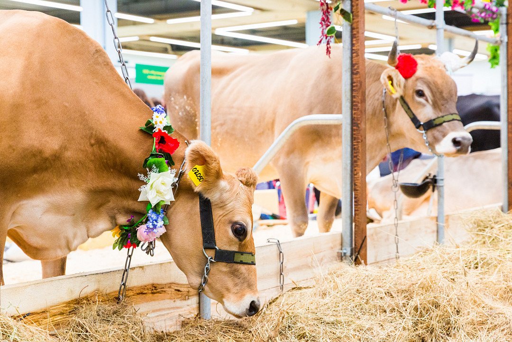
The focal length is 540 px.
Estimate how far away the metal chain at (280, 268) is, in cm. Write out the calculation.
Opposite edges: (268, 238), (283, 291)
Physical size ≈ 27.2 cm
Apparent size = √((283 - 268)² + (291 - 238)²) = 55 px
Distance = focal length · physical size / apparent size = 540 · 27.2 / 55 = 267.1 cm
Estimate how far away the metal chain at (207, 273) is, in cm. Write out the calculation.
Opposite edges: (204, 248), (199, 293)
Physical size ≈ 16.6 cm
Apparent size = √((204 - 199)² + (293 - 248)²) = 45 px
Distance = focal length · physical size / apparent size = 540 · 16.6 / 45 = 199.2 cm
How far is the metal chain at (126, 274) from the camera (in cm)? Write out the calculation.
Opposite edges: (130, 247), (120, 301)
Physical size ≈ 21.8 cm
Apparent size = √((130 - 120)² + (301 - 247)²) = 55 px
Distance = focal length · physical size / apparent size = 540 · 21.8 / 55 = 214.0 cm
